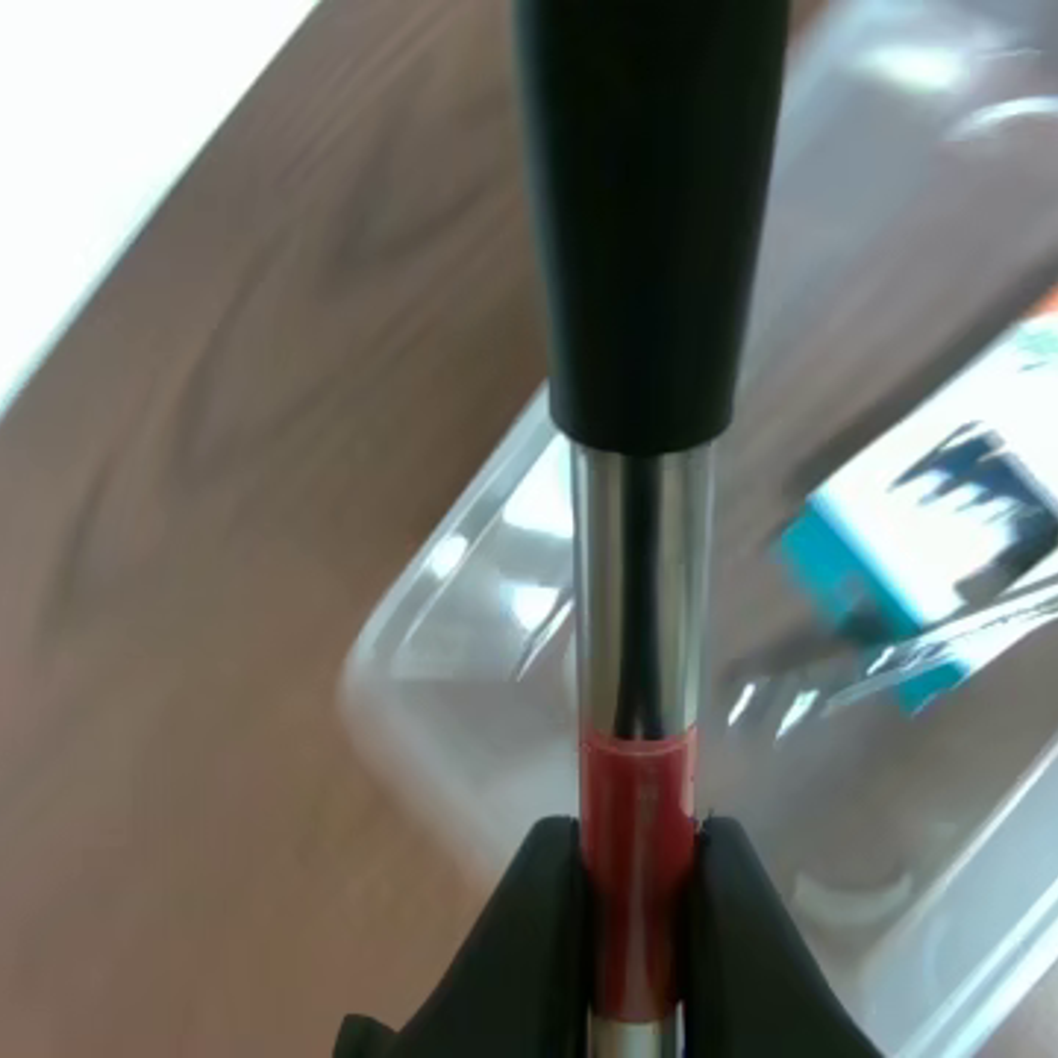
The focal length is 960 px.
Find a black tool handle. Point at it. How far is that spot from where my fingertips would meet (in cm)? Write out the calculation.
Where the fingertips would meet: pixel (637, 868), depth ≈ 9.5 cm
Black tool handle: pixel (650, 72), depth ≈ 5.5 cm
Ahead = object depth - fingertip depth = 5.5 - 9.5 = -4.0 cm
Right of the fingertips ≈ 0.1 cm
Down from the fingertips ≈ -6.0 cm
Total distance = √(ahead² + right² + down²) = √((-4.0)² + 0.1² + (-6.0)²) = 7.2 cm
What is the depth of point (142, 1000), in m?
0.388
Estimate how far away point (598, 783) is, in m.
0.083
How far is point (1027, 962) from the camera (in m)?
0.301
